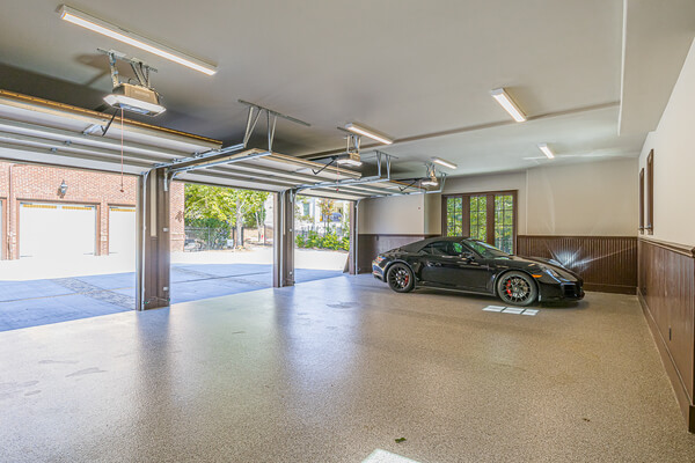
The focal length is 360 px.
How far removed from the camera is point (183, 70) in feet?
12.2

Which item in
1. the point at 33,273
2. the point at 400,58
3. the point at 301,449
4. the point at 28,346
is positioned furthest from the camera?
the point at 33,273

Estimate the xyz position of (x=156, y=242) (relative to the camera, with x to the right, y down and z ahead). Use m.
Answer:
(-3.33, 0.19, 6.32)

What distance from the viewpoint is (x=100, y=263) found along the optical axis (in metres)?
11.7

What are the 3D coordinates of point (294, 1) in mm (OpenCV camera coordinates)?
(-378, -1650, 2596)

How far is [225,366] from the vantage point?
3.44m

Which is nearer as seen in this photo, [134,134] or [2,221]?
[134,134]

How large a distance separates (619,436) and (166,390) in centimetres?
322

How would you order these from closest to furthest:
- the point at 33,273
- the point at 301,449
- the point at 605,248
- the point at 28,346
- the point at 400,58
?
1. the point at 301,449
2. the point at 400,58
3. the point at 28,346
4. the point at 605,248
5. the point at 33,273

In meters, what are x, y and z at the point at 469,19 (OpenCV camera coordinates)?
(0.95, -1.65, 2.81)

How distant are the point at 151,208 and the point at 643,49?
264 inches

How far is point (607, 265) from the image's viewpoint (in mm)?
7781

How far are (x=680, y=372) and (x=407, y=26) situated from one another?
3435mm

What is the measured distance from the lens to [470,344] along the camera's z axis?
4086 millimetres

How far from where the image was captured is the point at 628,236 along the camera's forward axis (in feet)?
25.0

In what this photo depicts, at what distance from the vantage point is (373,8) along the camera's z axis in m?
2.67

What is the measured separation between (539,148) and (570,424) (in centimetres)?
590

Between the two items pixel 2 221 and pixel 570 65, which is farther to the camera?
pixel 2 221

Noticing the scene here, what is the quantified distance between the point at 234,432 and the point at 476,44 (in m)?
3.58

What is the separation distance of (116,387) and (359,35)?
11.7ft

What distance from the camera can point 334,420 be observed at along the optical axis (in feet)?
8.00

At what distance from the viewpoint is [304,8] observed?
2.68m
